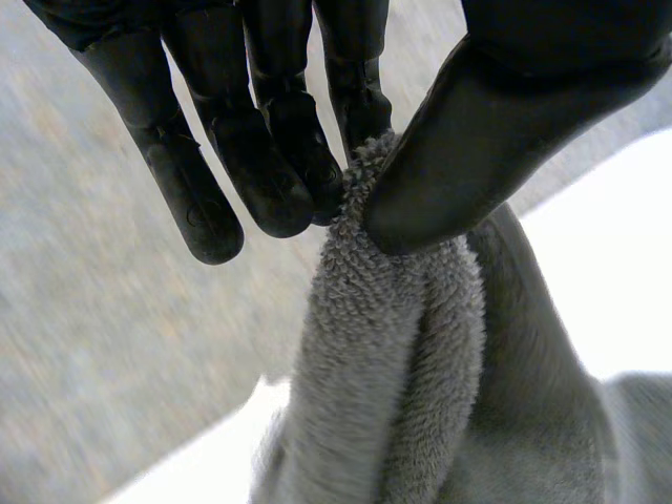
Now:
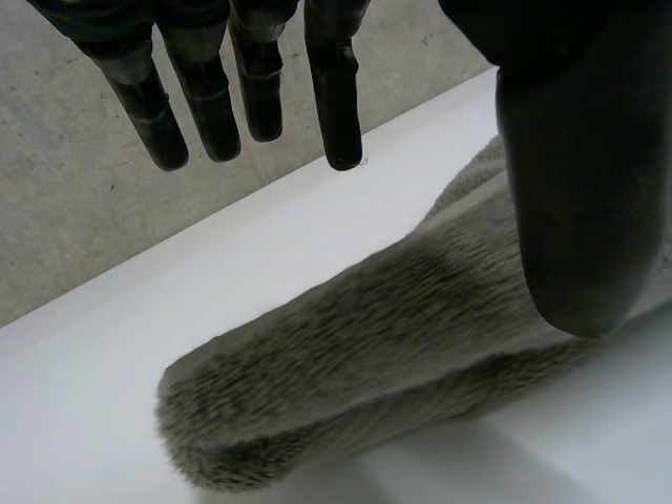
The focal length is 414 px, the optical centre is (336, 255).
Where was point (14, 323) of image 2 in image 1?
[166, 465]
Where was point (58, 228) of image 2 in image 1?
[206, 362]
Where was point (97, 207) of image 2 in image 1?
[241, 338]
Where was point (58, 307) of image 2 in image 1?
[208, 448]
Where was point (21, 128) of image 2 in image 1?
[179, 270]
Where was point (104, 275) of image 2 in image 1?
[249, 410]
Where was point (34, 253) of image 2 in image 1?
[184, 389]
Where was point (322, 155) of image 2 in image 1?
hidden
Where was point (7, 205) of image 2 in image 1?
[164, 343]
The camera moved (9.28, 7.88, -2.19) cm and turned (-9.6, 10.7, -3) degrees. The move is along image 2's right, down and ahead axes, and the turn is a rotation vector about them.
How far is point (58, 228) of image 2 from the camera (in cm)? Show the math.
Match in image 1: (206, 362)
Lens distortion: small
With the camera's turn undone = (206, 362) rotated by (9.6, -10.7, 3) degrees = (116, 287)
Parallax in y = 287 − 228 = 59 px
Pixels from centre = 287 − 255 = 32 px
Depth = (focal length × move down − pixels from centre × move ahead) ÷ parallax = (414 × 7.88 − 32 × (-2.19)) ÷ 59 = (3262.32 − (-70.08)) ÷ 59 = 3332.4 ÷ 59 = 56.5 cm
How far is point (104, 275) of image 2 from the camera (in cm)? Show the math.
Match in image 1: (249, 410)
Lens distortion: small
With the camera's turn undone = (249, 410) rotated by (9.6, -10.7, 3) degrees = (164, 335)
Parallax in x = 164 − 104 = 60 px
Pixels from centre = 164 − 336 = -172 px
Depth = (focal length × move right − pixels from centre × move ahead) ÷ parallax = (414 × 9.28 − (-172) × (-2.19)) ÷ 60 = (3841.92 − 376.68) ÷ 60 = 3465.24 ÷ 60 = 57.8 cm
